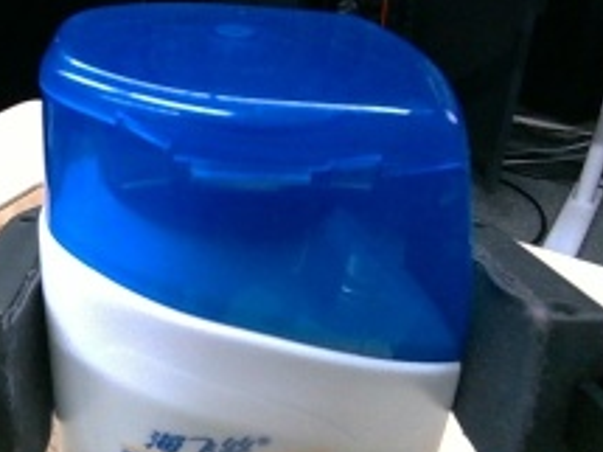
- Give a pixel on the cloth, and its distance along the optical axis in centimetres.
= Not found
